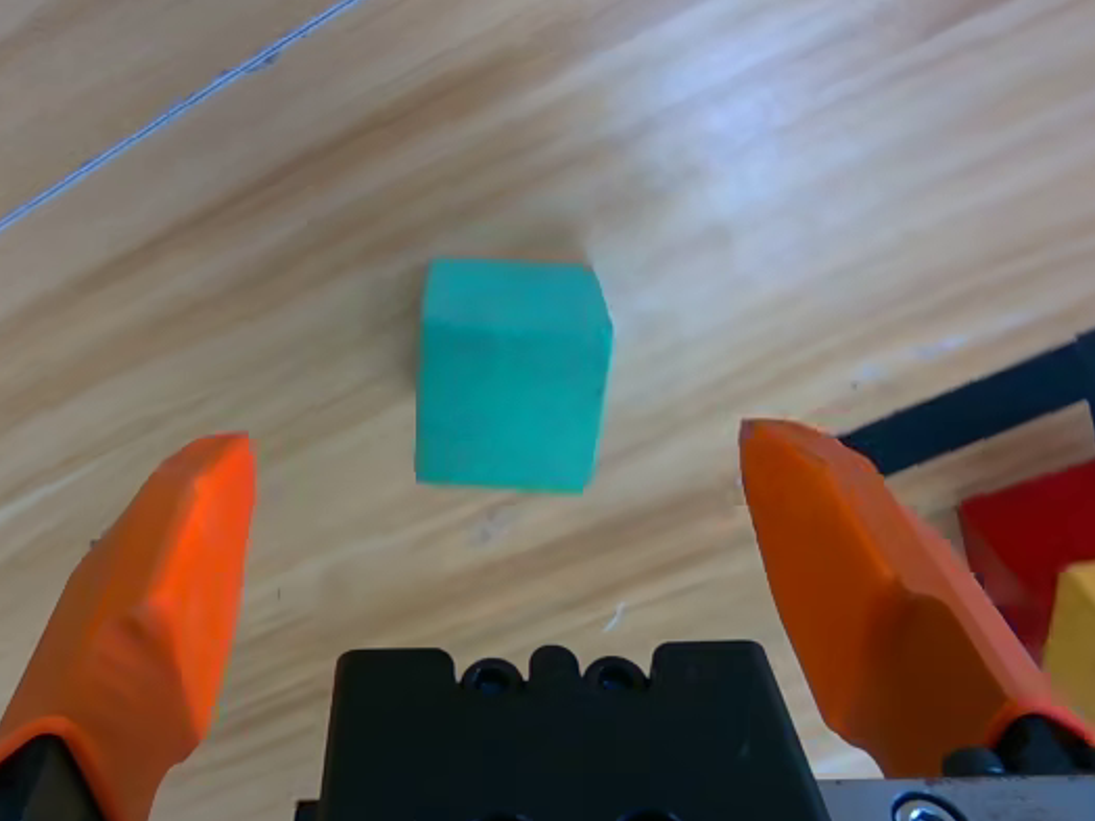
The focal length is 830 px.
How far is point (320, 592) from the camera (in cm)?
25.8
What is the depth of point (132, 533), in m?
0.107
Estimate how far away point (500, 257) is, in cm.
20.2
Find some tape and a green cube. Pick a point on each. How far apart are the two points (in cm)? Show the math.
Tape: pixel (993, 408), depth ~ 21.6 cm
Green cube: pixel (513, 374), depth ~ 17.2 cm
Offset in the image plane ~ 13.1 cm
Depth offset = 21.6 - 17.2 = 4.4 cm
Total distance = sqrt(offset in the image plane**2 + depth offset**2) = sqrt(13.1**2 + 4.4**2) = 13.8 cm
